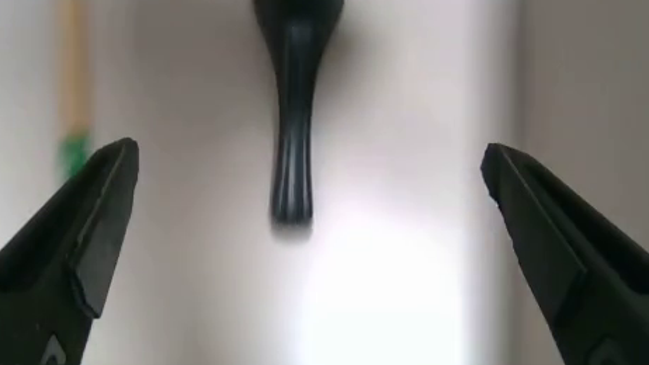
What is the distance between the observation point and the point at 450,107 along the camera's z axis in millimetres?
252

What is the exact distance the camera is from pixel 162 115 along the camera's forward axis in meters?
0.231

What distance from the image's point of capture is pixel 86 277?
8.7cm

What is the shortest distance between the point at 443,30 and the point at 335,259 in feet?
0.443

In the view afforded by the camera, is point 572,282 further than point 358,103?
No

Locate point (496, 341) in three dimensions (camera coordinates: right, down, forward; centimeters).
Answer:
(9.5, 8.9, 26.9)

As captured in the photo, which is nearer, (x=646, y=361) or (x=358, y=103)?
(x=646, y=361)

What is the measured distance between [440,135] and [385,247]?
0.067 m

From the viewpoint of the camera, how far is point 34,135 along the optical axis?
221 millimetres

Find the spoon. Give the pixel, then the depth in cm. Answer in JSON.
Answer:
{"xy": [294, 82], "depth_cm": 22.1}

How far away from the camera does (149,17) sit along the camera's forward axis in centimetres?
22.2

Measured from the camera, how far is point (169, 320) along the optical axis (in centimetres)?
24.0

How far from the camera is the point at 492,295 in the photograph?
0.868ft

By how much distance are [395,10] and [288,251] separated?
0.458ft

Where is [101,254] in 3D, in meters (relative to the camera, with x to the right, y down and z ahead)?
(-0.047, 0.015, 0.094)

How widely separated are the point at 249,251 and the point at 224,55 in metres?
0.104

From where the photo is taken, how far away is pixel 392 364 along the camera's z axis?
26.1 cm
